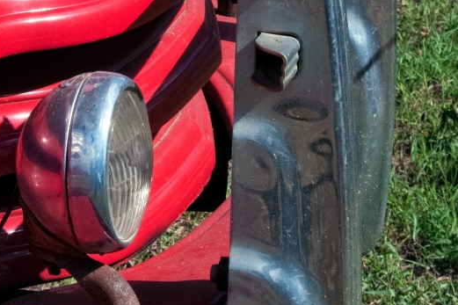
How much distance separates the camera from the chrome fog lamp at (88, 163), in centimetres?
116.9 cm

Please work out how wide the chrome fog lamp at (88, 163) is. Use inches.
5.8 in

